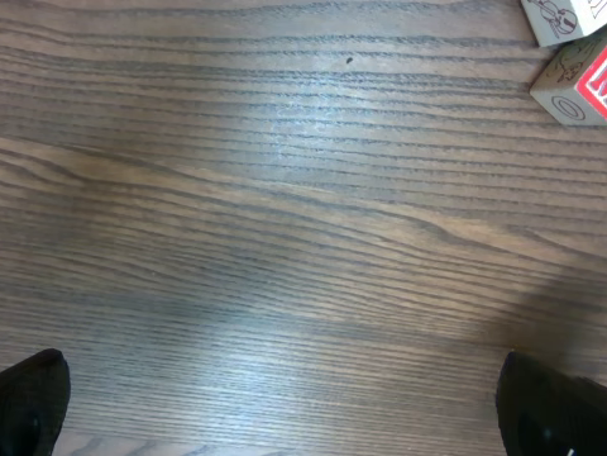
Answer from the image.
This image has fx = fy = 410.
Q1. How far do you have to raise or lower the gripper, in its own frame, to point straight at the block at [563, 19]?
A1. The gripper should go 7.6 cm up.

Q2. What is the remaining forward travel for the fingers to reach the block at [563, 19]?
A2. That'd be 14.1 cm.

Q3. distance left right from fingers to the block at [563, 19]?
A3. Approximately 13.3 cm to the right.

